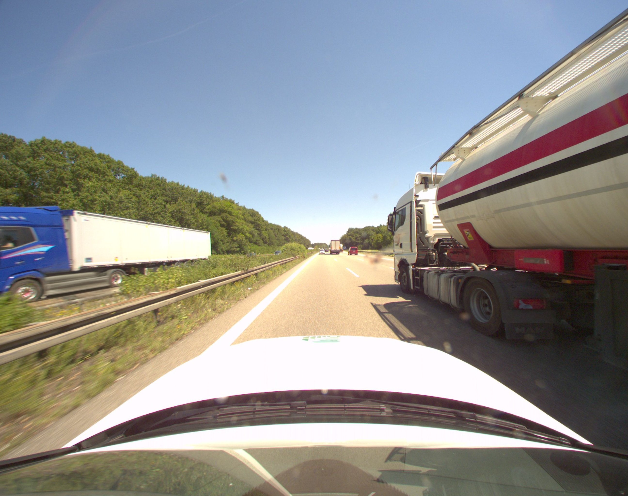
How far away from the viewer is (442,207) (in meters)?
6.36

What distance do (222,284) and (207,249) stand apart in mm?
18455

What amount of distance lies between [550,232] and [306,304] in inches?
198

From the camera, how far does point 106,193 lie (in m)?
35.2

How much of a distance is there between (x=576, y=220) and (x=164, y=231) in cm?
2074

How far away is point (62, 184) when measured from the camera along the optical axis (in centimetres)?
3747

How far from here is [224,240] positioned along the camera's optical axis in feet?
228

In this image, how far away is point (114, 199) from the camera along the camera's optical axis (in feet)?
116

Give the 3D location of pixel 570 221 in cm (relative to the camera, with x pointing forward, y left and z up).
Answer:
(284, -305, 30)

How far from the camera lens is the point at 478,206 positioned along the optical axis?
449 centimetres

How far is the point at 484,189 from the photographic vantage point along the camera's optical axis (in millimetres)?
3953

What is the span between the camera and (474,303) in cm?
443

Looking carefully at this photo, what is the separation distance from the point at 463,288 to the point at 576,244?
183 centimetres

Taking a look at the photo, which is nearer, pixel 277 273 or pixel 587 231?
pixel 587 231

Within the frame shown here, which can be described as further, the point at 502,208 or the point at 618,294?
the point at 502,208

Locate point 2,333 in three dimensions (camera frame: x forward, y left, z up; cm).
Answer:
(274, 368, -99)

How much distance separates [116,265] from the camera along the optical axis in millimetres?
13268

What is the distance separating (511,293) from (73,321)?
19.5 feet

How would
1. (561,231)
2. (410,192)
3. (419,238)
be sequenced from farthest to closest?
1. (410,192)
2. (419,238)
3. (561,231)

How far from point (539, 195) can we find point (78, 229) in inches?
653

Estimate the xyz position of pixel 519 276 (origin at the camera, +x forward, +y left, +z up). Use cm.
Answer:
(329, -281, -42)

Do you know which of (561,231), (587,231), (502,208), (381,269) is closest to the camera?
(587,231)

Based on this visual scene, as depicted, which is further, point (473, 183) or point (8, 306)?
point (473, 183)
